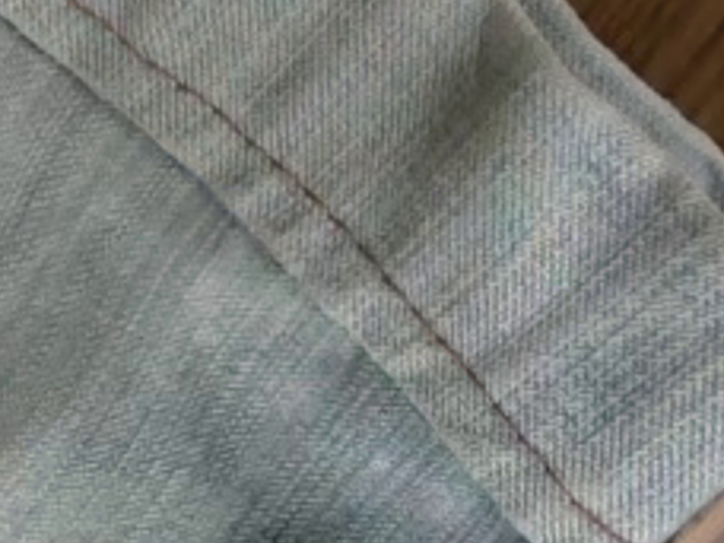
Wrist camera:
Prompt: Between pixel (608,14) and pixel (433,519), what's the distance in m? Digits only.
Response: 0.053

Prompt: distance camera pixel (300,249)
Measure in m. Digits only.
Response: 0.098

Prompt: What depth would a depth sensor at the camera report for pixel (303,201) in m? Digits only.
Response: 0.096

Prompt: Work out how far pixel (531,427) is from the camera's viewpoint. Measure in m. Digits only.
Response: 0.099

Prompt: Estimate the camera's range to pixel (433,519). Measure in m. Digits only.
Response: 0.108

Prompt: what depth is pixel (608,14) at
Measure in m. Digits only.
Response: 0.094

